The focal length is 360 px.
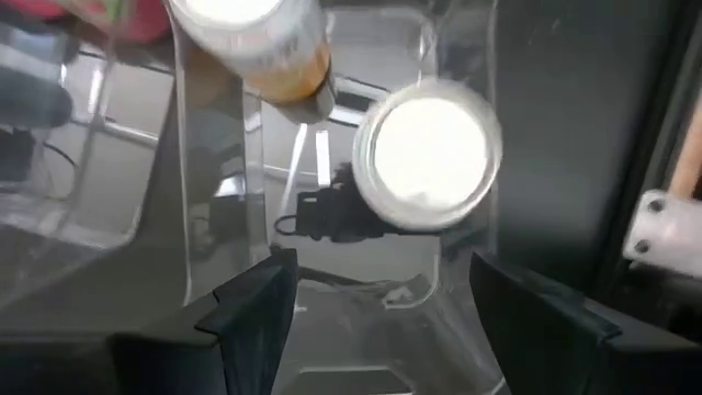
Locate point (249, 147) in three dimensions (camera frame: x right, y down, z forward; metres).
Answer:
(-0.081, -0.041, 0.280)

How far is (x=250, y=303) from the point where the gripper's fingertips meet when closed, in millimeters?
51

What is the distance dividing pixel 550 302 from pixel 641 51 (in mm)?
304

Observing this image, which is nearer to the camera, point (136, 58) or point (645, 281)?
point (645, 281)

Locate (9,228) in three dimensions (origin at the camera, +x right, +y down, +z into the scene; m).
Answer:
(-0.278, 0.024, 0.285)

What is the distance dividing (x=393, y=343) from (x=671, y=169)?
258 millimetres

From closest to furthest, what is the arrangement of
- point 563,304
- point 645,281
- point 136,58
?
point 563,304 < point 645,281 < point 136,58

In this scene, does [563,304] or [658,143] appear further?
[658,143]

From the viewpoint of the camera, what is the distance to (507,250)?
11.22 inches

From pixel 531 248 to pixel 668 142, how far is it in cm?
13.4

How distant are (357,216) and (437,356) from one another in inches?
5.29

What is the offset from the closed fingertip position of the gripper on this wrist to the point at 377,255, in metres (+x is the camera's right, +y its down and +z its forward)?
(0.010, 0.027, 0.179)

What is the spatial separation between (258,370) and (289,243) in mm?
214

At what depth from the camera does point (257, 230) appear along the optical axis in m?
0.28

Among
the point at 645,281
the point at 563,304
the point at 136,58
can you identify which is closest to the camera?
the point at 563,304

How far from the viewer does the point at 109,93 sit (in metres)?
0.28

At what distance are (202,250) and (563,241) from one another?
0.29 m

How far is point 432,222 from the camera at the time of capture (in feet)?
0.50

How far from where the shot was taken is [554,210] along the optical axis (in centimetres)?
28.3

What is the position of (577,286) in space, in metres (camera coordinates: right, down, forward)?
(0.181, 0.071, 0.283)

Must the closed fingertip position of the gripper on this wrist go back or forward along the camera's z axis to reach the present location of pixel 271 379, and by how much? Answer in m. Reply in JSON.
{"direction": "back", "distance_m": 0.026}

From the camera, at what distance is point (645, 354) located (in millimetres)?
51

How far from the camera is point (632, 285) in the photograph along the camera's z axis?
24.4 cm

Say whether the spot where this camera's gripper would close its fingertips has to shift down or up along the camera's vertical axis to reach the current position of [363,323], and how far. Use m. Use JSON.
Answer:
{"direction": "down", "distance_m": 0.084}

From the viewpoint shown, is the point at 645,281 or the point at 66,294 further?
the point at 66,294

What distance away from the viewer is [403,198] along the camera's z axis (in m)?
0.15

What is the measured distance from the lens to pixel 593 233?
0.924 feet
